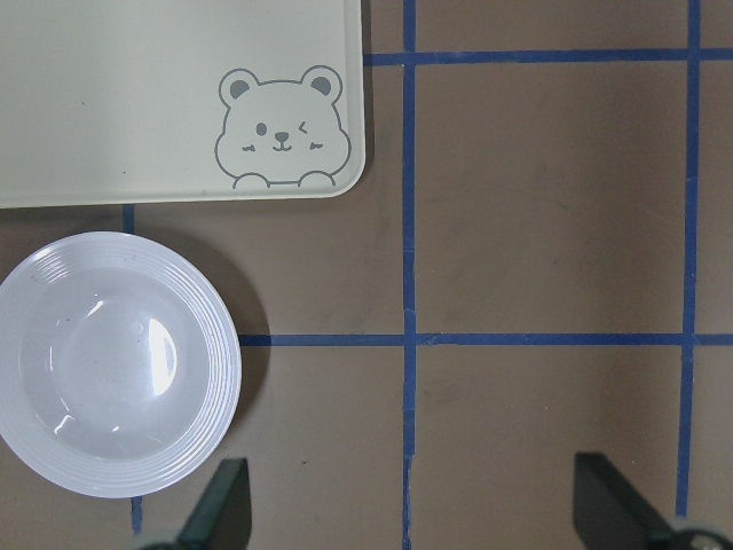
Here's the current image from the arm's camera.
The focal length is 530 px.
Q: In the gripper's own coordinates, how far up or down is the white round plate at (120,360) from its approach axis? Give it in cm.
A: 4.4 down
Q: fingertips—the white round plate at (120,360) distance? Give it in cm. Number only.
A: 38.2
